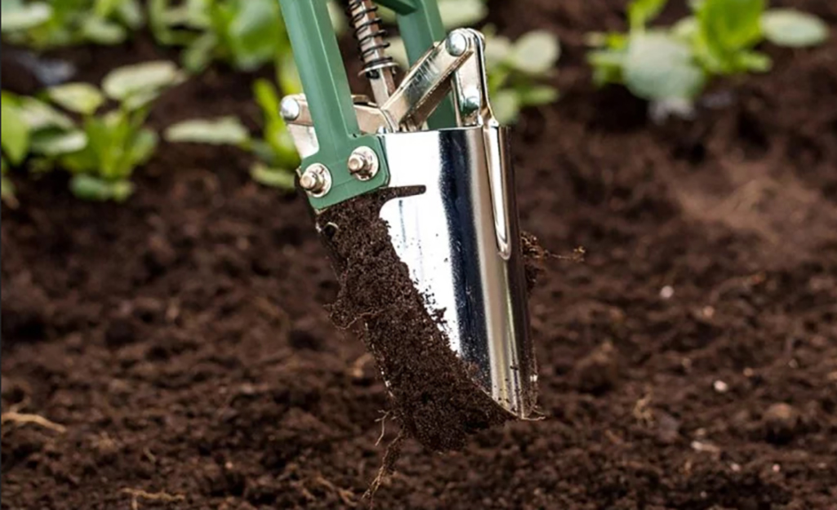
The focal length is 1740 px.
The estimated depth of the plant root at [386, 466] from the camera is 88.8 cm.
The estimated depth of the stainless steel cylinder from the camera is 83.0 cm.
The estimated depth of the clump of dirt from the camera is 84.7 cm.
The physical length of the stainless steel cylinder comes to roughly 14.2 cm.
In real life, the clump of dirt is about 13.3 cm long.
Measured in 3D, the distance from the plant root at [386, 466] to the clump of dirt at [401, 329] is 8.3 cm.
